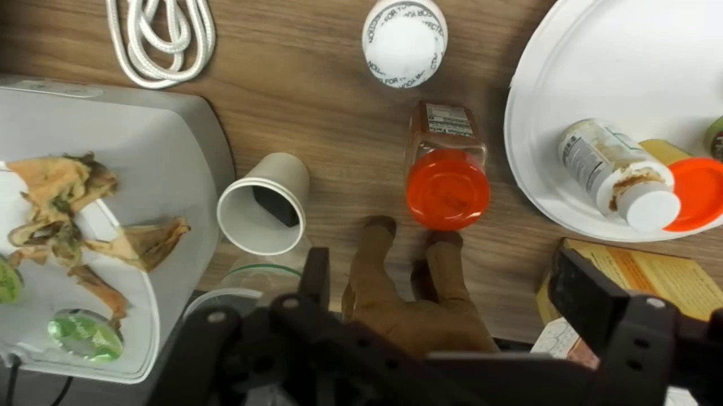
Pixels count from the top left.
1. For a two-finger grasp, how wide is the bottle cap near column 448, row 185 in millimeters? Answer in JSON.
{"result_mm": 43}
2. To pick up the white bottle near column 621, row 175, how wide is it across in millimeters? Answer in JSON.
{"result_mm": 42}
